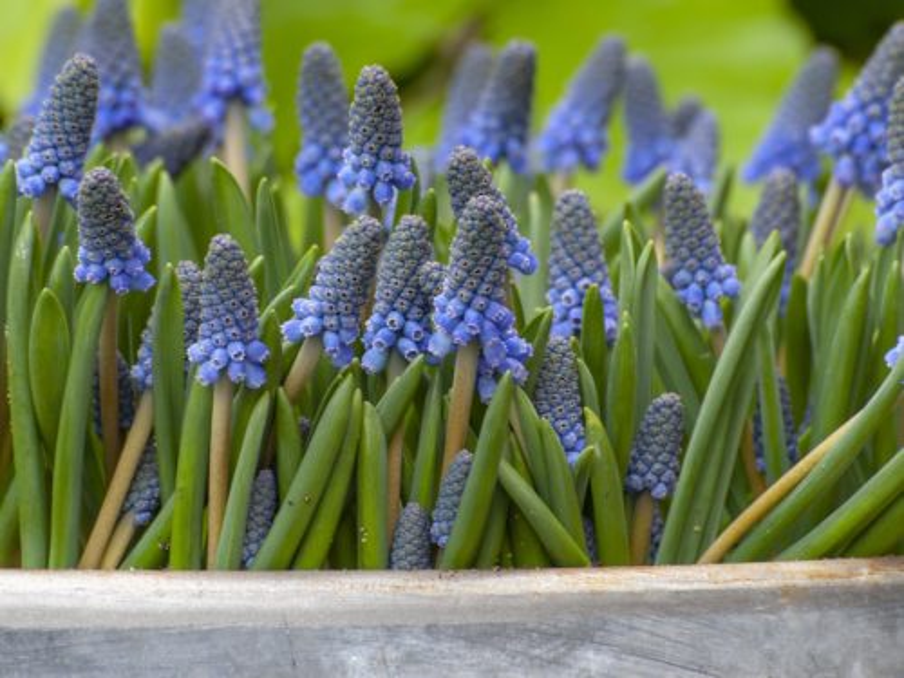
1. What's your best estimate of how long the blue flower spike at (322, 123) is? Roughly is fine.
36 mm
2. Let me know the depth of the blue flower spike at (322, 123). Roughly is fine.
508 mm
